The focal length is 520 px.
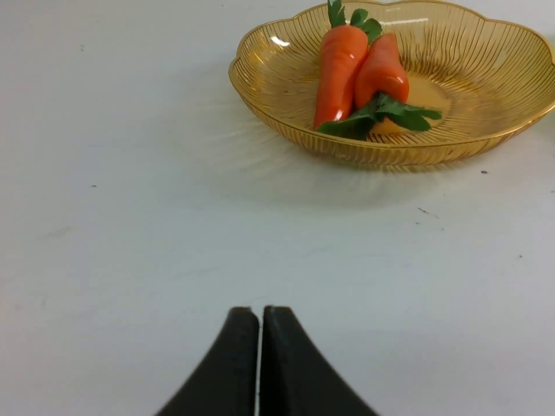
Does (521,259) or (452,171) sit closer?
(521,259)

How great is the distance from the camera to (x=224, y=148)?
1.281 ft

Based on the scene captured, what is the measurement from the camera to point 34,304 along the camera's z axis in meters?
0.277

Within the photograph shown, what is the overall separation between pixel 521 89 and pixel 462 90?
0.144 ft

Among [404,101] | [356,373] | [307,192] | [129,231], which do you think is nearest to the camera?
[356,373]

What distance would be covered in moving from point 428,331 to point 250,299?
0.092 metres

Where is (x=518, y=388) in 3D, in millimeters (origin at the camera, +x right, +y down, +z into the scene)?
(109, 82, 242)

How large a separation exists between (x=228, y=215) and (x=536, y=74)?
0.849ft

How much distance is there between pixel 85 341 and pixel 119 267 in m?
0.052

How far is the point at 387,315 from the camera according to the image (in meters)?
0.273

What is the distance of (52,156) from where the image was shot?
0.383m

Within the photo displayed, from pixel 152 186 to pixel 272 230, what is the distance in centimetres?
9.4

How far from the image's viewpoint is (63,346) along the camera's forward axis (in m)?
0.256

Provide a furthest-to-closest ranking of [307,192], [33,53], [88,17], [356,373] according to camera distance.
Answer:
[88,17]
[33,53]
[307,192]
[356,373]

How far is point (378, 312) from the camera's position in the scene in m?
0.274

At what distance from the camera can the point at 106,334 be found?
0.262 m

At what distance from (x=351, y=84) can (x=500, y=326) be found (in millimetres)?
208

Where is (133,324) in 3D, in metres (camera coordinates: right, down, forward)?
(-0.075, 0.061, 0.267)

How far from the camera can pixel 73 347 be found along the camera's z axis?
25.6cm

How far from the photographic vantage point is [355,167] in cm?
37.1

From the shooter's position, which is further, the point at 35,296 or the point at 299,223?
the point at 299,223

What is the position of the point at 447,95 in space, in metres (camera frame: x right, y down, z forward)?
(0.138, -0.092, 0.435)

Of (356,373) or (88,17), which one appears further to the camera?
(88,17)
